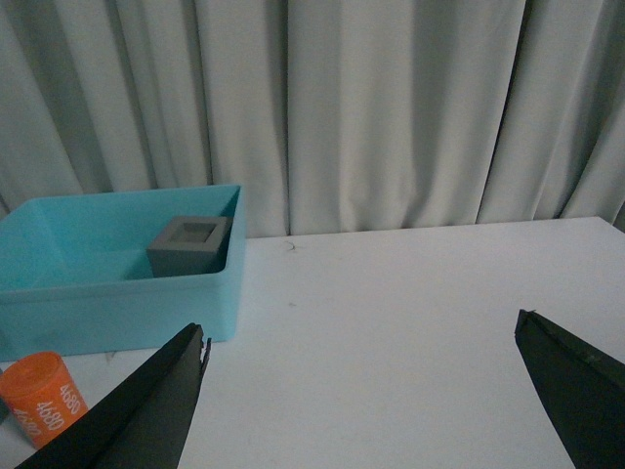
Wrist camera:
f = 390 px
Prompt: As viewed from the wrist camera, by how much is the orange cylinder at <39, 396> above or below the gripper's line, in cm?
Response: Down 19.7 cm.

Prompt: The orange cylinder at <39, 396>: left or right of the hand?
Response: Left.

